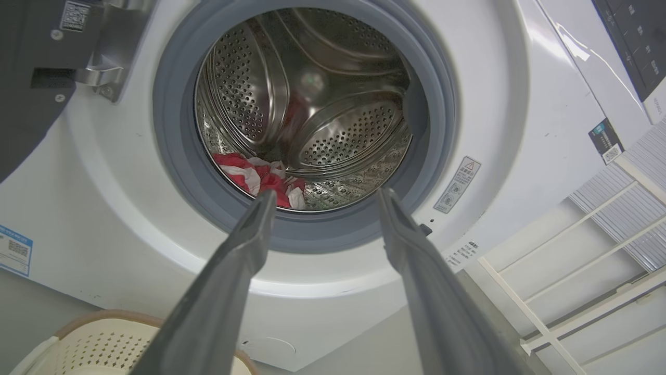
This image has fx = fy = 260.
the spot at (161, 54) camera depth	0.245 m
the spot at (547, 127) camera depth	0.276 m
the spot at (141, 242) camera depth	0.343 m
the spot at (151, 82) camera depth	0.258 m
